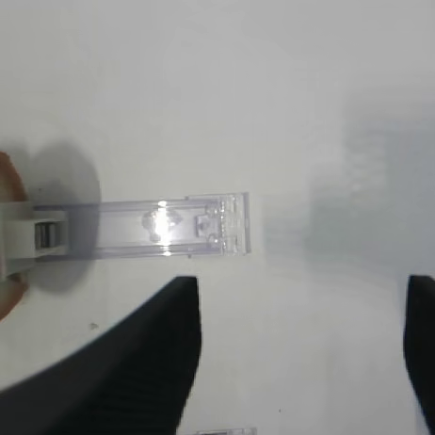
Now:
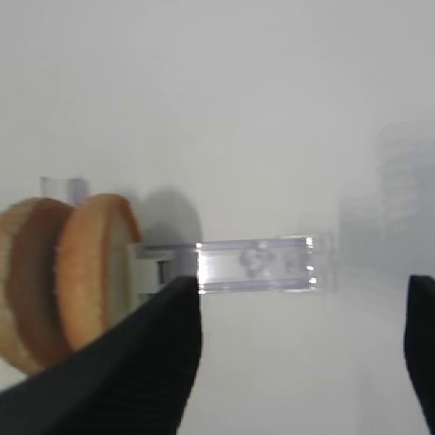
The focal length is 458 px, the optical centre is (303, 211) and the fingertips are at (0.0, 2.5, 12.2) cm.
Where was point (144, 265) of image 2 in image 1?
[19, 226]
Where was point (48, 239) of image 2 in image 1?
out of view
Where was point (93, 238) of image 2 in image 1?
out of view
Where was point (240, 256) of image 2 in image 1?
[143, 218]
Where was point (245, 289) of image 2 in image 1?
[147, 254]
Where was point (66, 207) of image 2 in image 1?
out of view
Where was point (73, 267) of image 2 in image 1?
out of view
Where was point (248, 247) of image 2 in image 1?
[152, 208]
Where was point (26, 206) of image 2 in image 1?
out of view
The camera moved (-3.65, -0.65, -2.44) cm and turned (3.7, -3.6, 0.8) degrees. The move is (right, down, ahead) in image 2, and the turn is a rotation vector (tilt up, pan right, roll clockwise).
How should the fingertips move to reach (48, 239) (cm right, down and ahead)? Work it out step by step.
Match in image 1: out of view, so can't triangulate
Depth ≈ 24.0 cm
Right of the camera ≈ -13.2 cm
Down from the camera ≈ 1.5 cm
Offset = (right, down, depth) − fingertips = (-13.2, 1.5, 24.0) − (0.0, 2.5, 12.2) = (-13.2, -1.0, 11.8) cm
Is that point where the fingertips would close? no
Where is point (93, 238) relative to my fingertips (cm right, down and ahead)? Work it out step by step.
Match in image 1: out of view, so can't triangulate
Depth ≈ 22.6 cm
Right of the camera = (x − centre x) × depth ÷ focal length = (93 − 303) × 22.6 ÷ 458 = -10.4 cm
Down from the camera = (y − centre y) × depth ÷ focal length = (238 − 211) × 22.6 ÷ 458 = 1.3 cm
Offset = (right, down, depth) − fingertips = (-10.4, 1.3, 22.6) − (0.0, 2.5, 12.2) = (-10.4, -1.2, 10.4) cm
Is that point where the fingertips would close? no
